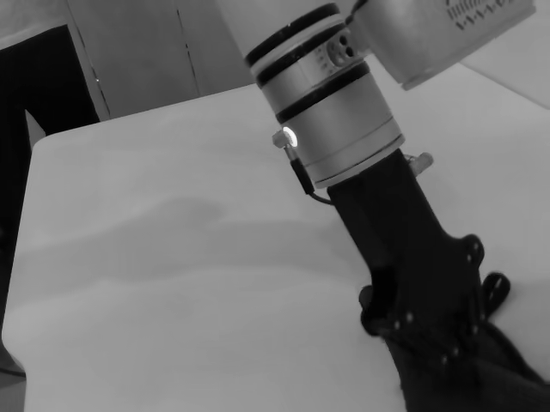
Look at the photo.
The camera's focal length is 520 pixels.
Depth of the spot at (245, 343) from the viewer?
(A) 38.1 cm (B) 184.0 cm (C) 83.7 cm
(A) 38.1 cm
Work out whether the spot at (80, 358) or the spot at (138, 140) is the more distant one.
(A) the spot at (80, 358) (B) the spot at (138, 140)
(B) the spot at (138, 140)
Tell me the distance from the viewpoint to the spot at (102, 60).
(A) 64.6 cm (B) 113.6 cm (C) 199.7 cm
(C) 199.7 cm
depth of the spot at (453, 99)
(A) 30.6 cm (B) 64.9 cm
(B) 64.9 cm
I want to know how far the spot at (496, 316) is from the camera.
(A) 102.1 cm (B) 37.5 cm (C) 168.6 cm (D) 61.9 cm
(B) 37.5 cm
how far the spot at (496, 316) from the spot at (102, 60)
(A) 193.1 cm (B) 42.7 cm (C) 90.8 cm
(A) 193.1 cm
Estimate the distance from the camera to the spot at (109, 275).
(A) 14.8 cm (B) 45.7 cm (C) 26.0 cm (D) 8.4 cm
(B) 45.7 cm
